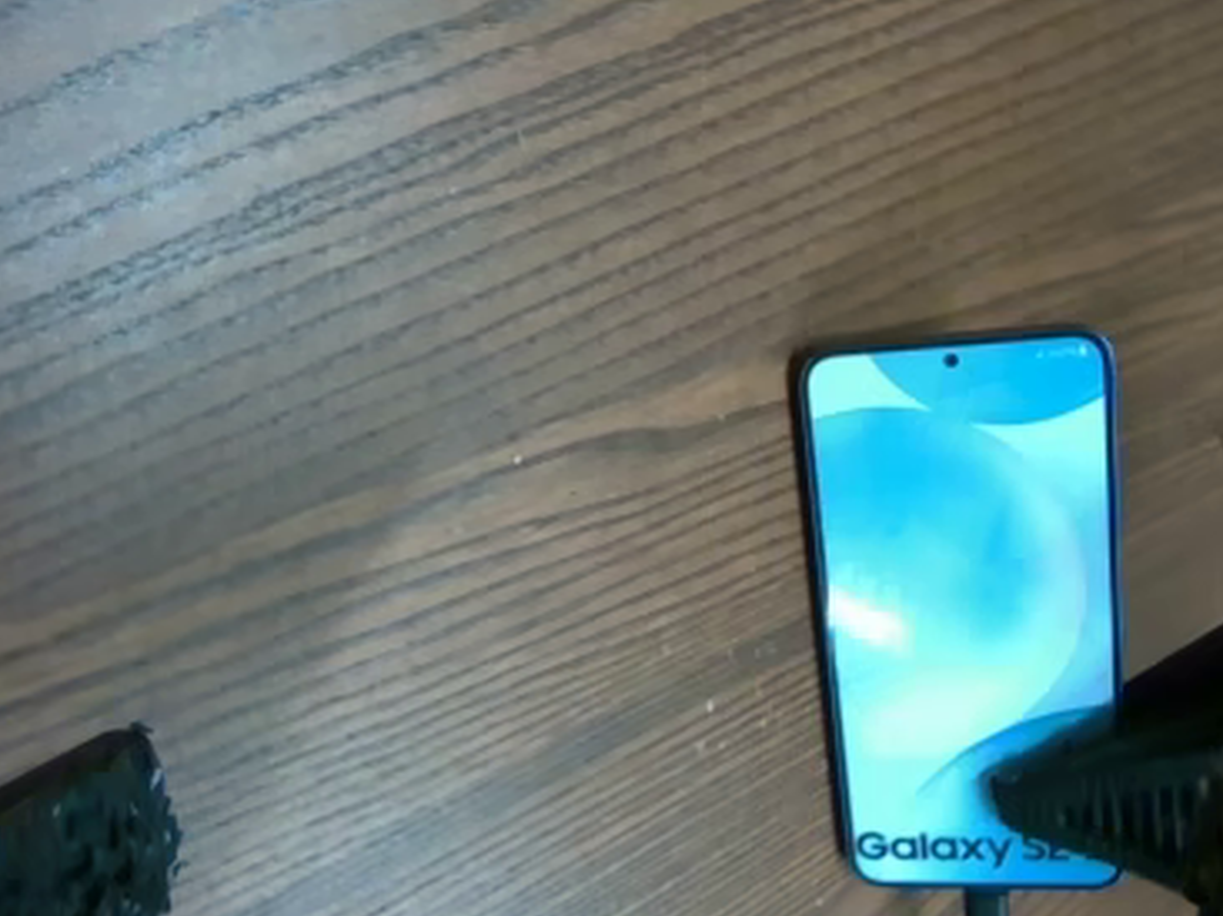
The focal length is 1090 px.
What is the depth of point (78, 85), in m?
0.182
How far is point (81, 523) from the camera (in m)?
0.191
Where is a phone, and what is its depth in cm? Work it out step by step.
Position in the image: (957, 429)
Edges: (819, 624), (1116, 605)
Size in the image = √((1116 − 819)² + (624 − 605)²) = 298 px
True size ≈ 7.7 cm
Depth = focal length × true size / size in the image = 1090 × 7.7 / 298 = 28.2 cm
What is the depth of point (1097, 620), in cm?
28.2
